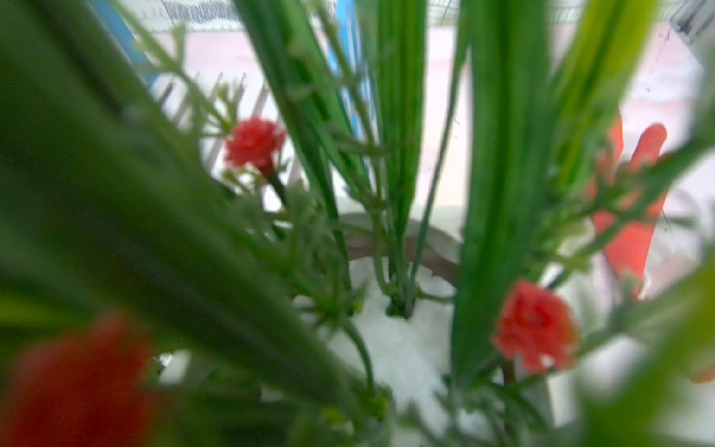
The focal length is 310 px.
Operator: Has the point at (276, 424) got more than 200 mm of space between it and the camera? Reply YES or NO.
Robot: NO
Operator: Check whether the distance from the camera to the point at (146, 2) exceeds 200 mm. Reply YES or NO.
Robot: YES
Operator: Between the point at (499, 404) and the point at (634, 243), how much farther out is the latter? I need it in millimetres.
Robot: 100 mm
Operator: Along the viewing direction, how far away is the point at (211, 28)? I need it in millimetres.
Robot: 509 mm
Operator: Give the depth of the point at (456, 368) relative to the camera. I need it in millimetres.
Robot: 86 mm
